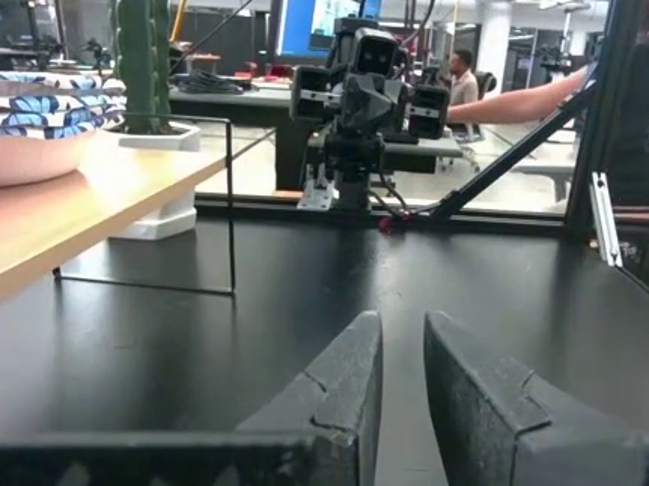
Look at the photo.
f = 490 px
The spot at <128, 36> has a depth from the camera of 58.9 cm.
The distance from the camera to the spot at <389, 115> is 52.7 cm.
The spot at <487, 221> sits 75.9 cm from the camera.
The segment joining the spot at <487, 221> and the spot at <389, 115> has a length of 31.7 cm.
